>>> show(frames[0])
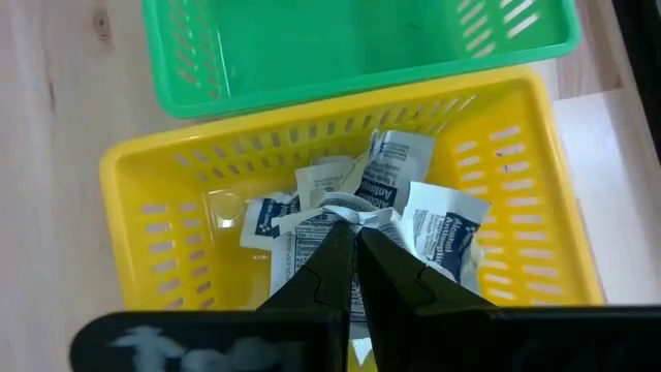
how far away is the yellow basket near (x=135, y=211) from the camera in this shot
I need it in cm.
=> about 11.4 cm
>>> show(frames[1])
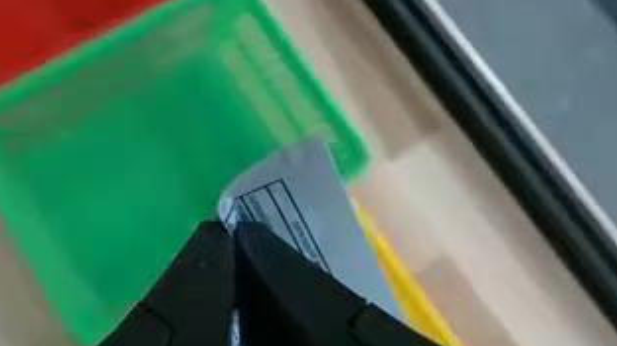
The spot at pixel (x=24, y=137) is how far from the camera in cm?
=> about 29.6 cm
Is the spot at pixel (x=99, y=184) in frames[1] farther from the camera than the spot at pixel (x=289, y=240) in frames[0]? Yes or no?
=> yes
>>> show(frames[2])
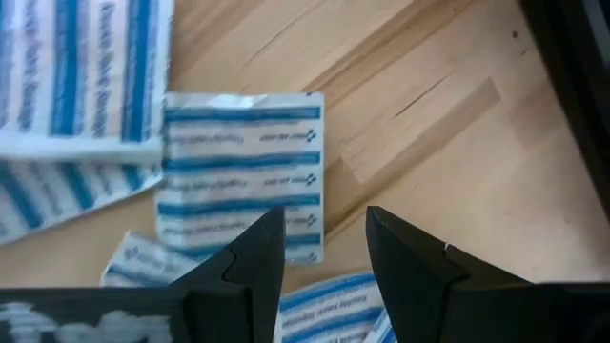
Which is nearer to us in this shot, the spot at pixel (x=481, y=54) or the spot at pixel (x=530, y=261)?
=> the spot at pixel (x=481, y=54)
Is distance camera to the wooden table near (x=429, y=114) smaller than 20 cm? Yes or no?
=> yes
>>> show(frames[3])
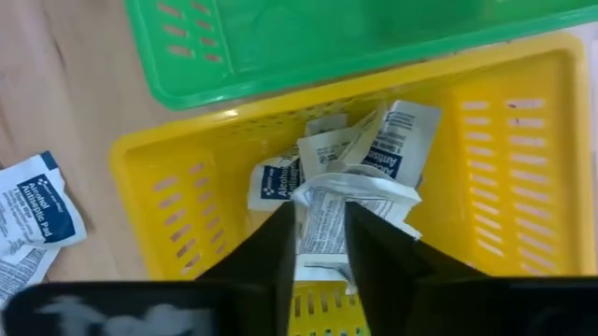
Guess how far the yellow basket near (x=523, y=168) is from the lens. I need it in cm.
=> about 12.1 cm
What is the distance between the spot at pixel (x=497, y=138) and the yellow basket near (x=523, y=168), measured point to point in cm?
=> about 1.6 cm
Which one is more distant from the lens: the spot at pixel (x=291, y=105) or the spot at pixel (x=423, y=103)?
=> the spot at pixel (x=423, y=103)
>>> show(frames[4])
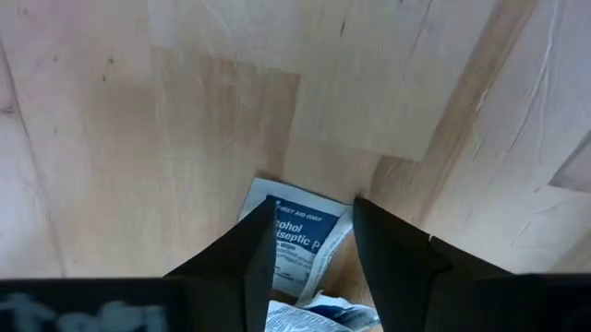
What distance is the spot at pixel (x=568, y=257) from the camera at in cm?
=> about 11.4 cm
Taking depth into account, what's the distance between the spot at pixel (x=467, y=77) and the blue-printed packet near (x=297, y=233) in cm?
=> about 7.4 cm
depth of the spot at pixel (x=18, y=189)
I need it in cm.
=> about 11.4 cm
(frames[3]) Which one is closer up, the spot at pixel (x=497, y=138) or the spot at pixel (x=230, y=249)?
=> the spot at pixel (x=497, y=138)
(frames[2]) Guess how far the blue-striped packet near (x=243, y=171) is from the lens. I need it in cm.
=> about 11.0 cm
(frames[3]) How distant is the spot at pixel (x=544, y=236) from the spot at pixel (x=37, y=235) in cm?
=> about 25.9 cm
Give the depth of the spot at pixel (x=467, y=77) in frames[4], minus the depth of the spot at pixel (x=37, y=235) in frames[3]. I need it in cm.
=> -9.7 cm
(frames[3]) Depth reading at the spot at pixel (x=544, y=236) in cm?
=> about 12.1 cm
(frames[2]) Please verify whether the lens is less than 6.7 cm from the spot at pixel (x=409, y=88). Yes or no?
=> no
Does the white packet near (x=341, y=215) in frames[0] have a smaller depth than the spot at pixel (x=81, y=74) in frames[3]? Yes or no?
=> yes
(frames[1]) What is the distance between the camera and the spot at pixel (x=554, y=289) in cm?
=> about 38.9 cm
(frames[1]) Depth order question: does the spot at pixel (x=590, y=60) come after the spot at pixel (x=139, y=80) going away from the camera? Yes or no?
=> yes
